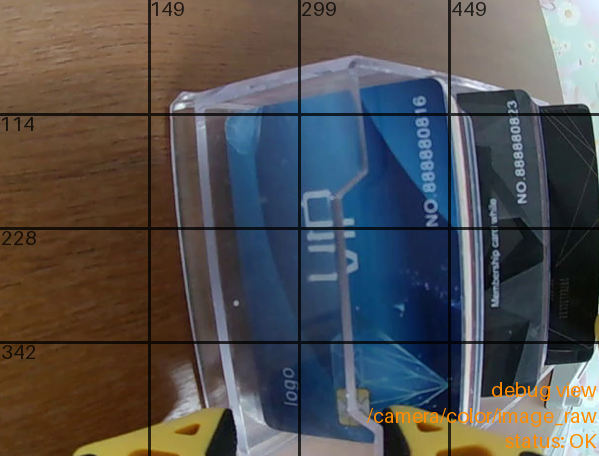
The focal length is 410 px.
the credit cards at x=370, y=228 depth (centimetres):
7.7
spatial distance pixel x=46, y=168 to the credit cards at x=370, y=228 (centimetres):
7.0
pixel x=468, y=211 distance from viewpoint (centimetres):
7.2
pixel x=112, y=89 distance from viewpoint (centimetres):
8.7
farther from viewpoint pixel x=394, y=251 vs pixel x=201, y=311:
pixel x=201, y=311
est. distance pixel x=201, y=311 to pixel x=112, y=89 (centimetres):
5.9
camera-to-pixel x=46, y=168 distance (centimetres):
7.7
